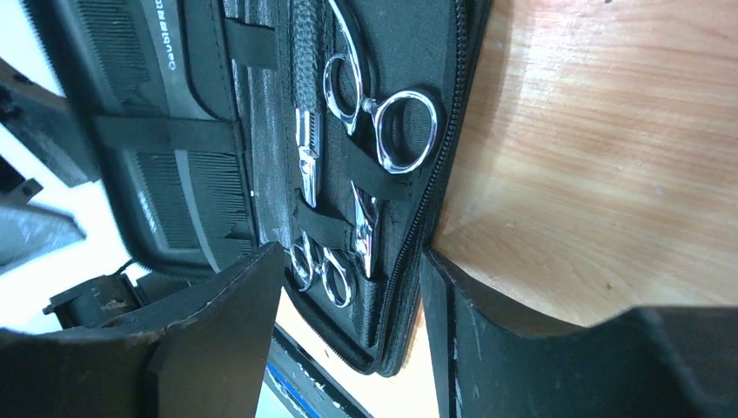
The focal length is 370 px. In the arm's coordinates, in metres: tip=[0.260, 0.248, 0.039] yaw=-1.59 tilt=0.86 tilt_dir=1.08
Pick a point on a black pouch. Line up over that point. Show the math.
Black pouch: at (175, 69)
Spot straight below the gripper: (375, 237)
Offset right in the picture ≈ -0.119 m
Offset up in the picture ≈ 0.058 m
Picture right, in the arm's axes = (cos(yaw), sin(yaw)) = (cos(-1.59), sin(-1.59)) = (-0.019, -1.000)
Picture up, in the arm's axes = (-sin(yaw), cos(yaw)) = (1.000, -0.019)
Move = offset right × picture right + offset up × picture up = -0.119 × (-0.019, -1.000) + 0.058 × (1.000, -0.019) = (0.060, 0.118) m
Goal = tip + move = (0.260, 0.248) + (0.060, 0.118) = (0.320, 0.366) m
Length of the move = √(0.060² + 0.118²) = 0.132 m
Lined up already (within 0.02 m)? 0.132 ≥ 0.02, so no
